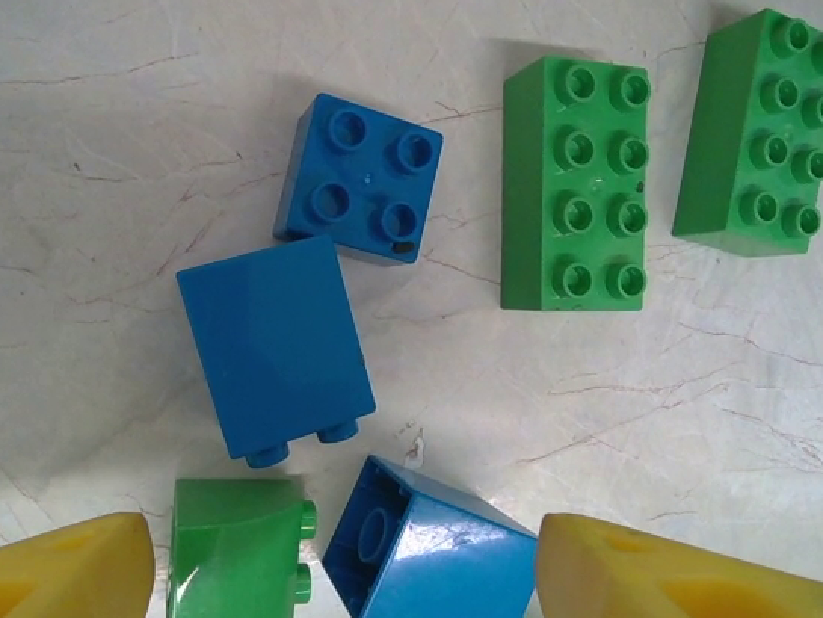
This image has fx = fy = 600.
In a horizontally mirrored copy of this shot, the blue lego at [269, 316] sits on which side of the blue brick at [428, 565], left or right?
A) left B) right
B

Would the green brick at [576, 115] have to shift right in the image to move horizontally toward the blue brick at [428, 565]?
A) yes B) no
B

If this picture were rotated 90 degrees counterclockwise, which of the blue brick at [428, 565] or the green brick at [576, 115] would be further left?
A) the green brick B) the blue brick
A

